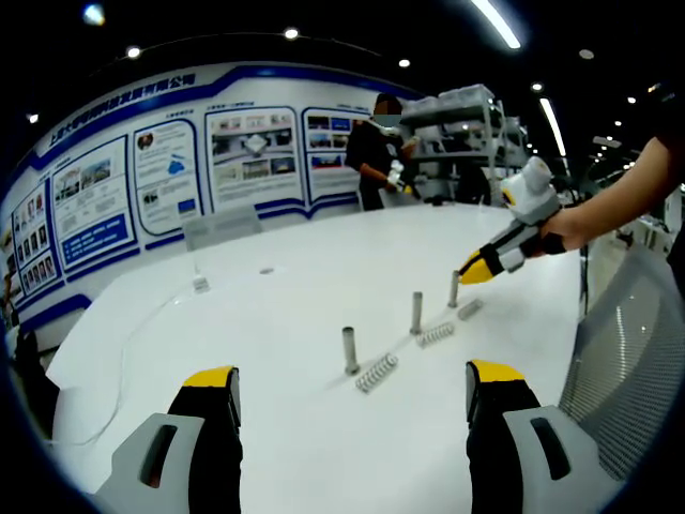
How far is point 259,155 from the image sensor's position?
1927mm

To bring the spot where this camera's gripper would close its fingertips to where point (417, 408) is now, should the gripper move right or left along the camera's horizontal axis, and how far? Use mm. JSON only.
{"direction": "right", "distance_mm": 60}

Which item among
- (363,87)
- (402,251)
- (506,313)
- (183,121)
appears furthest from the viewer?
(363,87)

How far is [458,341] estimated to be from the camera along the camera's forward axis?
0.817ft

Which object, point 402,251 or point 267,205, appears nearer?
point 402,251

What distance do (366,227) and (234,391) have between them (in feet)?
2.904

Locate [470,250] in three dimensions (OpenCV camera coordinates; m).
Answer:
(0.336, -0.034, 0.566)

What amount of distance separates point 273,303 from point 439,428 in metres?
0.331

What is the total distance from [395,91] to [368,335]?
350.4 cm

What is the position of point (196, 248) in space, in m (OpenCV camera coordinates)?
(-0.730, -0.064, 0.909)

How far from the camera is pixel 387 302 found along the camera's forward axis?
36.1 cm

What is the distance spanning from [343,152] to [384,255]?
2.228 m

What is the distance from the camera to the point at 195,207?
170.9 centimetres

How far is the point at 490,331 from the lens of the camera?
25.2 centimetres

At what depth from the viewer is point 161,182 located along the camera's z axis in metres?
1.436

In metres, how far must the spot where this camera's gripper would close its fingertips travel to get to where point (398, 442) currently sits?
0.100

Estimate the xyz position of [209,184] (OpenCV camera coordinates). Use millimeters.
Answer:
(-1297, -720, 1729)

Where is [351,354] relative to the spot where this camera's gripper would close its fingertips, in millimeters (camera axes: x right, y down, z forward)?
(-1, 34, 99)

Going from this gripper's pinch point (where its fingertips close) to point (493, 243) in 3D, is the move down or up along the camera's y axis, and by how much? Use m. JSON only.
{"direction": "up", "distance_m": 0.086}

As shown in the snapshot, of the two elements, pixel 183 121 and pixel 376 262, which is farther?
pixel 183 121

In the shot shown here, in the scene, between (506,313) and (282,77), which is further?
(282,77)

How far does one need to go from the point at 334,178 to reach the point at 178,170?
5.522 feet

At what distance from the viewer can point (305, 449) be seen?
0.139 m

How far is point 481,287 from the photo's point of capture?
0.368 meters

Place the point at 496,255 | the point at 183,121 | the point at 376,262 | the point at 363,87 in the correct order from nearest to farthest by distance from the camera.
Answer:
the point at 496,255, the point at 376,262, the point at 183,121, the point at 363,87

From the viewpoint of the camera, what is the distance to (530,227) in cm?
21.7

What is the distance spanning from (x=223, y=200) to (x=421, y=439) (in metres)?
2.243
